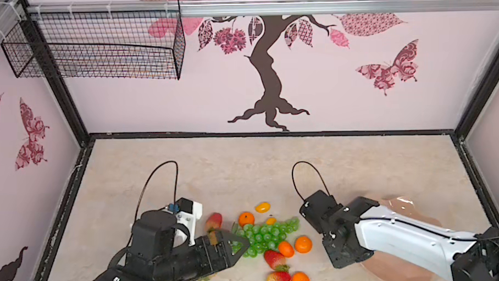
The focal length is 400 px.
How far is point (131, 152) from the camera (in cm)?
120.1
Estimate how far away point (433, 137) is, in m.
1.239
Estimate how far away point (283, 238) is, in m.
0.981
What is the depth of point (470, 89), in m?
1.177
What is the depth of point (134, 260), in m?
0.607
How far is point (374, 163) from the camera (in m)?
1.178
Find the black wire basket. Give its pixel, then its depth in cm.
(76, 27), 94.3 cm
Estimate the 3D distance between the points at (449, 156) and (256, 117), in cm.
58.7
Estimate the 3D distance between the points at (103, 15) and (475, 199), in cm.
106.1
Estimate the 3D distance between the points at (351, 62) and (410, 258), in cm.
67.3
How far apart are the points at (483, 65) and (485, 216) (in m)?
0.422
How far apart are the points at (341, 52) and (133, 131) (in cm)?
67.4
